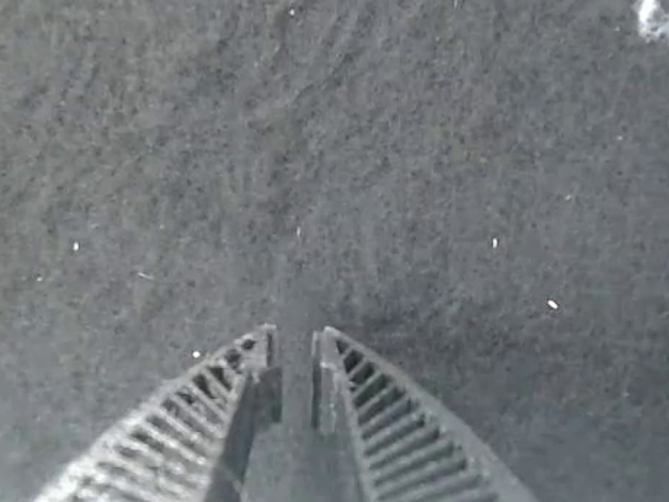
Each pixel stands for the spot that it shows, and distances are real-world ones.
Going straight from the point at x=153, y=363 to the point at x=38, y=58 covers 7 cm.
The camera sees the point at x=153, y=363 at a depth of 14 cm.
The camera is separated from the point at x=137, y=322 by 14 cm.
The z-distance from the camera to the point at x=38, y=58 is 15 cm.
From the viewpoint of this photo, the point at x=262, y=288 is 14 cm away.
From the lens, the point at x=287, y=281 is about 14 cm away.
From the lens, the point at x=189, y=319 is about 14 cm away.
